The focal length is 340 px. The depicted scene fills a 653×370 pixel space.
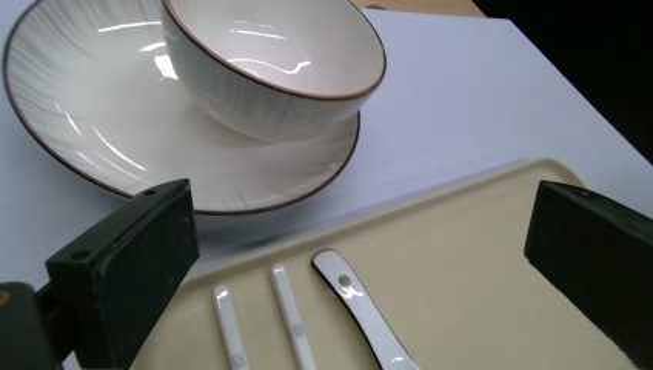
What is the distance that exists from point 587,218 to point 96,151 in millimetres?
193

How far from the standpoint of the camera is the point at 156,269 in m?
0.072

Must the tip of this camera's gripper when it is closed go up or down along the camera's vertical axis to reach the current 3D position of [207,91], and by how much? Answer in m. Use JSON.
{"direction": "up", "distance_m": 0.044}

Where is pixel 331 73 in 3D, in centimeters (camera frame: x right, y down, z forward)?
(0.3, -6.8, 20.4)

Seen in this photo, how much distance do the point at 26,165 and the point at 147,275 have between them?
139 mm

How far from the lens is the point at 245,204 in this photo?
17.0cm

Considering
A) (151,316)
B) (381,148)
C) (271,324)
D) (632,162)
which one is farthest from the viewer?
(632,162)

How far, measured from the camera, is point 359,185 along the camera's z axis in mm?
229

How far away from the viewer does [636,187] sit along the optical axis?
0.384 m

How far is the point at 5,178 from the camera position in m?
0.151

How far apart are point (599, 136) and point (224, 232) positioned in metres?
0.473

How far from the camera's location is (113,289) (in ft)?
0.192

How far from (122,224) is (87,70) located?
6.49 inches

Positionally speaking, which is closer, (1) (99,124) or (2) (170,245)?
(2) (170,245)

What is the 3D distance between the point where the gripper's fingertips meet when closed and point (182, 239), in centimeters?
5.5

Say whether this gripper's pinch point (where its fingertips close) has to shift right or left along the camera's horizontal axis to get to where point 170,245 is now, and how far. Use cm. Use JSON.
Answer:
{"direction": "left", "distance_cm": 4.6}

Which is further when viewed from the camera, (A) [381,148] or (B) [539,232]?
(A) [381,148]

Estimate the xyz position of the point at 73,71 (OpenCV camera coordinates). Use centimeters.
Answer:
(-13.5, -6.1, 17.7)

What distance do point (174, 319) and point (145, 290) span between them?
3.39 inches

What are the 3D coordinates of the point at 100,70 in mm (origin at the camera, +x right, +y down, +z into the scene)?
(-128, -65, 188)

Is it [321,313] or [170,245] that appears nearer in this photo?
[170,245]

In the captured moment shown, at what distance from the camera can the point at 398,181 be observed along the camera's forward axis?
0.245 m

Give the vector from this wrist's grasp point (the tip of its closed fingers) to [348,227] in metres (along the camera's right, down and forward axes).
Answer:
(0.003, 0.022, 0.078)

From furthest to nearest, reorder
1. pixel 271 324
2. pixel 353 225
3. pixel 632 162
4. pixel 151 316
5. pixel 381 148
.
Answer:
1. pixel 632 162
2. pixel 381 148
3. pixel 353 225
4. pixel 271 324
5. pixel 151 316

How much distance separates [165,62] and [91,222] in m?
0.112

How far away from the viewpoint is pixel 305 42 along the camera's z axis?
0.213 metres

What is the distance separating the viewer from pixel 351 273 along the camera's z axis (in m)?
0.178
